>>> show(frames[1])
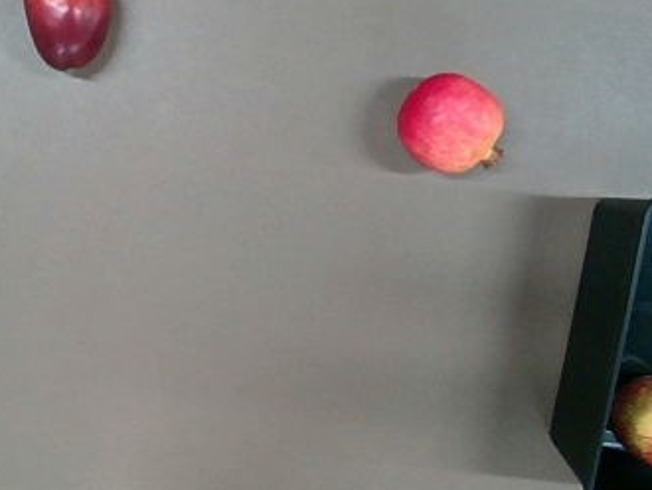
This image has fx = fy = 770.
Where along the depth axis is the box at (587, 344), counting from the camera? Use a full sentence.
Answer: Looking through the camera, the box at (587, 344) is about 66.1 cm away.
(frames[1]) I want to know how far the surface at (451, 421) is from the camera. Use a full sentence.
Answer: The distance from the camera to the surface at (451, 421) comes out to 70.4 cm.
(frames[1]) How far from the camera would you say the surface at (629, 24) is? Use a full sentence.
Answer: The camera depth at the surface at (629, 24) is 66.7 cm.
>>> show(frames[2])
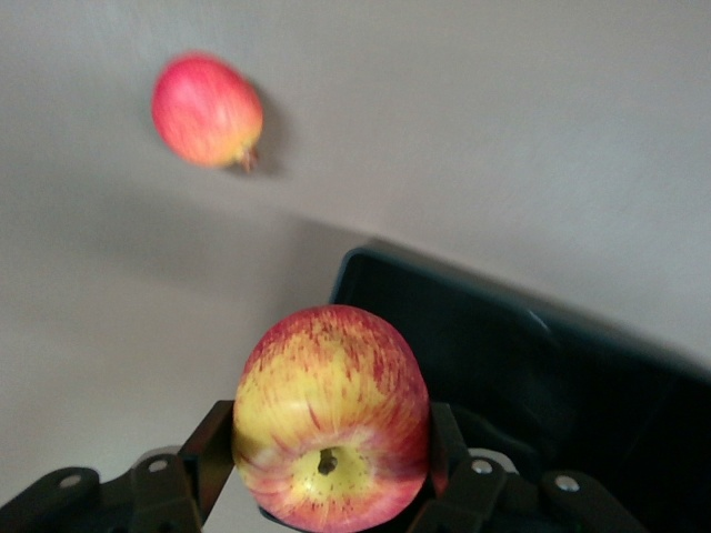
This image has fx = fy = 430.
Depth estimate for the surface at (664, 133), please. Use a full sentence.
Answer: Along the camera's viewing axis, the surface at (664, 133) is 36.2 cm out.
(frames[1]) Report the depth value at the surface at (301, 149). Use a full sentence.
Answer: The surface at (301, 149) appears at a camera distance of 65.3 cm.
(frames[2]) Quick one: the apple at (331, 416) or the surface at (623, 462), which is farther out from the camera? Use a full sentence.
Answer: Looking at the surface at (623, 462) and the apple at (331, 416), the one further back is the surface at (623, 462).
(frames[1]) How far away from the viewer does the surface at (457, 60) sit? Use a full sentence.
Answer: The depth of the surface at (457, 60) is 65.6 cm.
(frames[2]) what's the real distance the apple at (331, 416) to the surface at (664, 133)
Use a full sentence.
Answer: The distance from the apple at (331, 416) to the surface at (664, 133) is 39.0 cm.
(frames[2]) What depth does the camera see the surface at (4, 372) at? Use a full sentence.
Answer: The distance between the lens and the surface at (4, 372) is 42.1 cm.
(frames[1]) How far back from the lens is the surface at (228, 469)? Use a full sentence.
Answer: The distance from the camera to the surface at (228, 469) comes out to 68.9 cm.
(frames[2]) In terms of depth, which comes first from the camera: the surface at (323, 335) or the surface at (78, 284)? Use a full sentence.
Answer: Depth-wise, of the surface at (323, 335) and the surface at (78, 284), the nearer is the surface at (323, 335).
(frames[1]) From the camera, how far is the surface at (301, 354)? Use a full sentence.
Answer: The camera depth at the surface at (301, 354) is 68.0 cm.
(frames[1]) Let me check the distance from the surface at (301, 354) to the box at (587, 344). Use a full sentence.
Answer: The direct distance between the surface at (301, 354) and the box at (587, 344) works out to 23.6 cm.
